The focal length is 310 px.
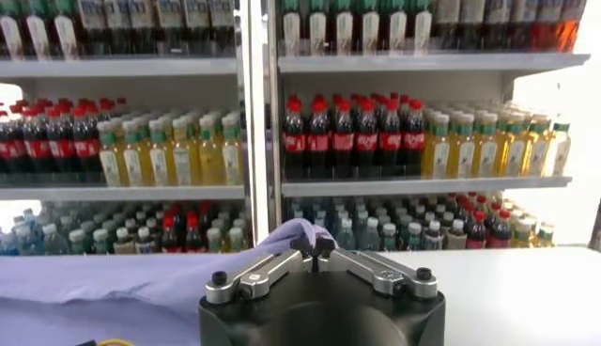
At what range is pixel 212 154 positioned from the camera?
0.92 metres

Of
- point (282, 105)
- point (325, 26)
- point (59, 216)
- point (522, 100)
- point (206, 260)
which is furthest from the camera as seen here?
point (522, 100)

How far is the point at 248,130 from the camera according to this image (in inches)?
30.20

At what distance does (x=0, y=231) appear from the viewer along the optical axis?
1026 millimetres

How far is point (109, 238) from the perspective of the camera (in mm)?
987

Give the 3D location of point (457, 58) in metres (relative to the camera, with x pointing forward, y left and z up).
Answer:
(0.851, -0.423, 0.324)

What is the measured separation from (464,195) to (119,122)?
46.48 inches

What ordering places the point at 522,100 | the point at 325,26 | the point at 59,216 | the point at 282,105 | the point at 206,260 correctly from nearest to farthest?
the point at 206,260
the point at 325,26
the point at 282,105
the point at 59,216
the point at 522,100

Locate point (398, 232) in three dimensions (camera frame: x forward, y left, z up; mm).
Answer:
(1009, -307, -181)

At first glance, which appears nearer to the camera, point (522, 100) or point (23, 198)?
point (23, 198)

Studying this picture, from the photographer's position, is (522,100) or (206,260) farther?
(522,100)

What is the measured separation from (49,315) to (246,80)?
583mm

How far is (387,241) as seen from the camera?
96.2cm

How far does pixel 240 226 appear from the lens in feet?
3.29

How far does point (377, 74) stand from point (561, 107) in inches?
24.03

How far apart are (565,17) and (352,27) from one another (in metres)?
0.59

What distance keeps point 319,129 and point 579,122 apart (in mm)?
831

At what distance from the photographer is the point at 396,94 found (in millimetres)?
1109

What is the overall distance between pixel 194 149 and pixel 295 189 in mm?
319

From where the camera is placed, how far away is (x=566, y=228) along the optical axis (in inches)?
41.77

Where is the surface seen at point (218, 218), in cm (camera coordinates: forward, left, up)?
(106.8, 29.4, -14.3)

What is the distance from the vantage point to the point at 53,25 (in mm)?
853

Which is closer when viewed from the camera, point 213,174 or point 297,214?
point 213,174
